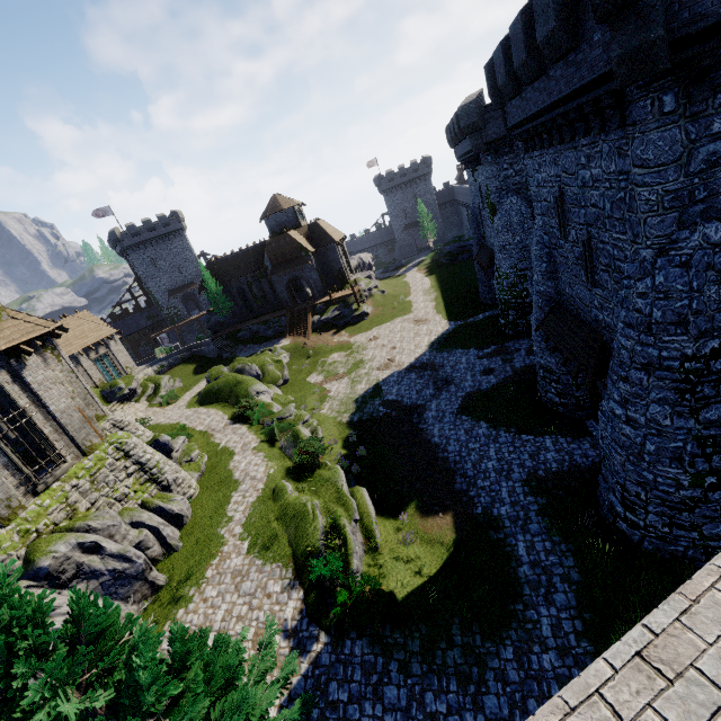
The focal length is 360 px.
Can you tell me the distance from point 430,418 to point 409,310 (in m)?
22.7

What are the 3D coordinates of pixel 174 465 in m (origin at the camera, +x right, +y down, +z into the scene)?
(-10.18, 5.75, 19.69)

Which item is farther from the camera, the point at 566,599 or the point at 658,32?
the point at 566,599

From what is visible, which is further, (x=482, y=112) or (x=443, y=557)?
(x=482, y=112)

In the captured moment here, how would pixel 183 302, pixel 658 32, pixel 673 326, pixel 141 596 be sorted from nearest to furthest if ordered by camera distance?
pixel 658 32 < pixel 673 326 < pixel 141 596 < pixel 183 302

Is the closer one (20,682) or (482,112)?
(20,682)

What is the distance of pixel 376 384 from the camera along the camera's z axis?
96.2ft

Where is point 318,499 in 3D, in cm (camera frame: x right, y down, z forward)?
(-185, 610, 1580)

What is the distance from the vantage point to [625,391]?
11.3 m

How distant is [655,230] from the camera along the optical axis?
29.9 feet

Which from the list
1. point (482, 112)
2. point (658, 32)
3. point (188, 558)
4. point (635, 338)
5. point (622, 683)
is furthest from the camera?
point (482, 112)

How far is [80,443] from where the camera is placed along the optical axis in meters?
16.5

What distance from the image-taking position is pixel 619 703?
2.20m

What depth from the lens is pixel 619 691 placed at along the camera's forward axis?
7.36 feet

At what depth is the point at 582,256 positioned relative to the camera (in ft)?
43.2

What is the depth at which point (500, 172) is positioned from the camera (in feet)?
85.2

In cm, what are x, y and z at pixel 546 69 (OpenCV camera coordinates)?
(578, -902, 1117)

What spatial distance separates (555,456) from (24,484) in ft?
75.1

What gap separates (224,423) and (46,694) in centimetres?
2284

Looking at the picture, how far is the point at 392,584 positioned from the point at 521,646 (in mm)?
4375

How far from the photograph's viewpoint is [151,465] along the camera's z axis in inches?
731

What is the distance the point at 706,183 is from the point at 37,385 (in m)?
23.6

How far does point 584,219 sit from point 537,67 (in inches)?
195
